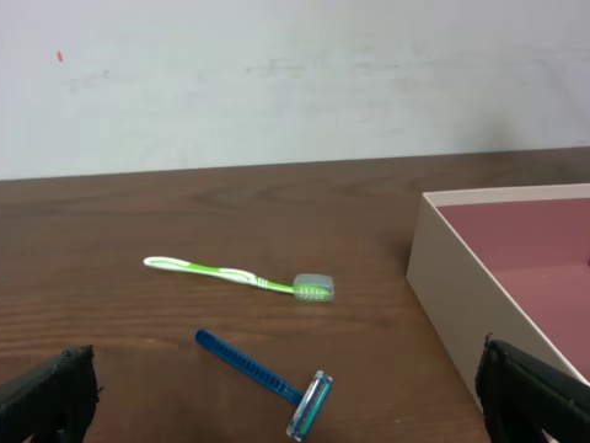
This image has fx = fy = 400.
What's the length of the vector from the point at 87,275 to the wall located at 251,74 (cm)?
approx. 33.5 centimeters
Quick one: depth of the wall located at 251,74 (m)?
approx. 0.547 meters
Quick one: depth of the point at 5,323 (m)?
approx. 0.326 meters
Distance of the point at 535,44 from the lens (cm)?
approx. 59.1 centimeters
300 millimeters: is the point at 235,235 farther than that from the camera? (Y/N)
Y
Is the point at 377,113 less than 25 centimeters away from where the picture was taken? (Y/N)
N
